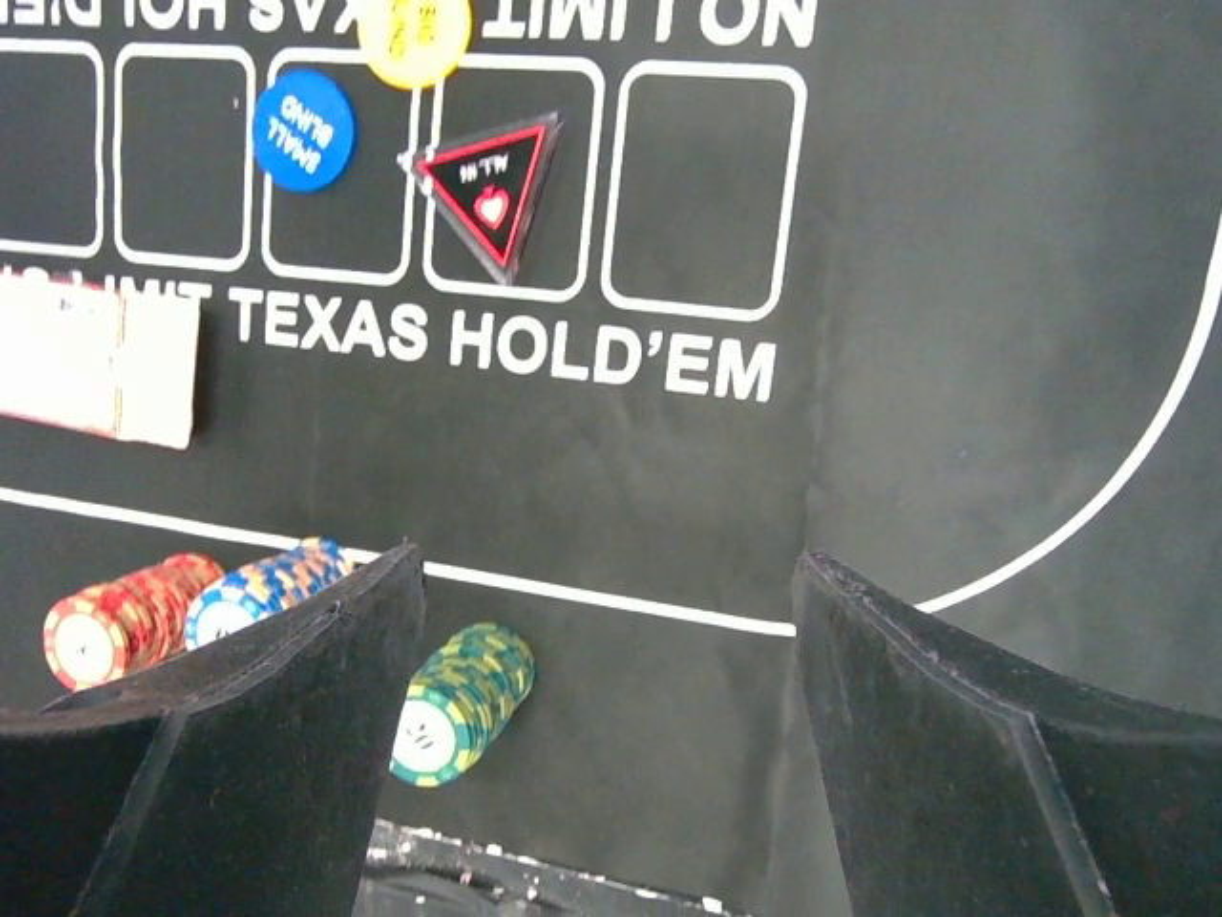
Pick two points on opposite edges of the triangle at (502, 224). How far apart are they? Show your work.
Actual span ≈ 6.0 cm
Edges: (478, 134), (516, 274)
Apparent span = sqrt((516 - 478)^2 + (274 - 134)^2) = 145 px
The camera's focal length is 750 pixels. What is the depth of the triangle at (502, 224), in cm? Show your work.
Depth = focal length * actual span / apparent span = 750 * 6.0 / 145 = 31.0 cm
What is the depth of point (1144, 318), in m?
0.271
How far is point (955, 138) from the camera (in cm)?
27.5
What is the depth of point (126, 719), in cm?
6.5
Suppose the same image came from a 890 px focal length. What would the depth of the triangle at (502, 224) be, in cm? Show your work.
Depth = focal length * actual span / apparent span = 890 * 6.0 / 145 = 36.8 cm
